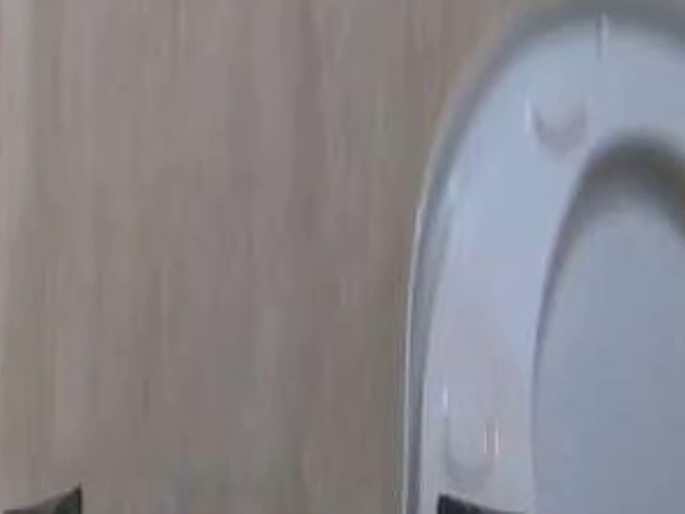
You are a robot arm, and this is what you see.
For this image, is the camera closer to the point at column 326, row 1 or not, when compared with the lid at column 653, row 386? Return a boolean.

False

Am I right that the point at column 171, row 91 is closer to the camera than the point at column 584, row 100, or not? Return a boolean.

False

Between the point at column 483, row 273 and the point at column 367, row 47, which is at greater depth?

The point at column 367, row 47

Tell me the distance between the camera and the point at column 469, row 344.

0.560 meters

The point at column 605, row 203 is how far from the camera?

0.635 meters

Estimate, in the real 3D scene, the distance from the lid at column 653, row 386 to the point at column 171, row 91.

0.522 meters

